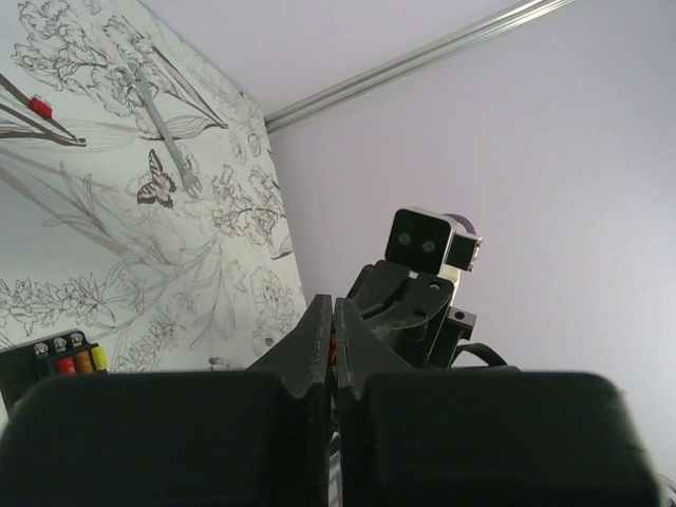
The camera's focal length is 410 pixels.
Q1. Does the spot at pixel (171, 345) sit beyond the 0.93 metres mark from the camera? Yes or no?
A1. No.

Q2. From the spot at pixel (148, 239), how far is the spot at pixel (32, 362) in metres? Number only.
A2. 0.189

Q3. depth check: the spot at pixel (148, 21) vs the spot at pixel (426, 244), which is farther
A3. spot at pixel (148, 21)

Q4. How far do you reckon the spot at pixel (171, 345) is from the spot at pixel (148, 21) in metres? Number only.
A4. 0.472

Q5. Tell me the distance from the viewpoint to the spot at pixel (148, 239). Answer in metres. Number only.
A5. 0.469

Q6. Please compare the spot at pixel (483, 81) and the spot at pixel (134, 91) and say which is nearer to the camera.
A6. spot at pixel (134, 91)

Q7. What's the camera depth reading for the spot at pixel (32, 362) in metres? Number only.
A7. 0.309

